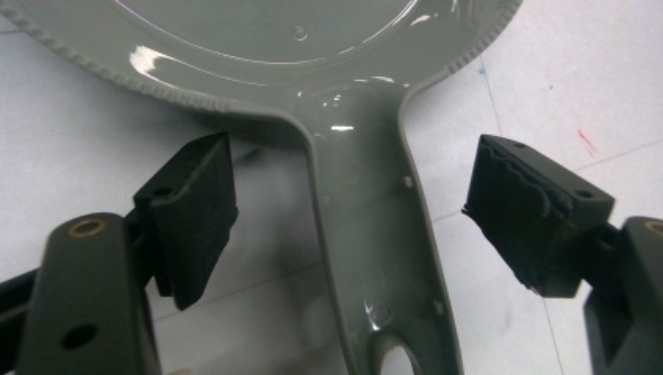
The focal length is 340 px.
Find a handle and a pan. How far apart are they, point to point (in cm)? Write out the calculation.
Handle: at (371, 214), depth ≈ 9.1 cm
Pan: at (321, 64), depth ≈ 10.5 cm
Gap across the image ≈ 4.8 cm
Depth gap = 10.5 - 9.1 = 1.4 cm
Total distance = √(gap across the image² + depth gap²) = √(4.8² + 1.4²) = 5.0 cm
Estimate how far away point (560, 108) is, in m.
0.139
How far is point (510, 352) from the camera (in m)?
0.133
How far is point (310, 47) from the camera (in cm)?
10.6
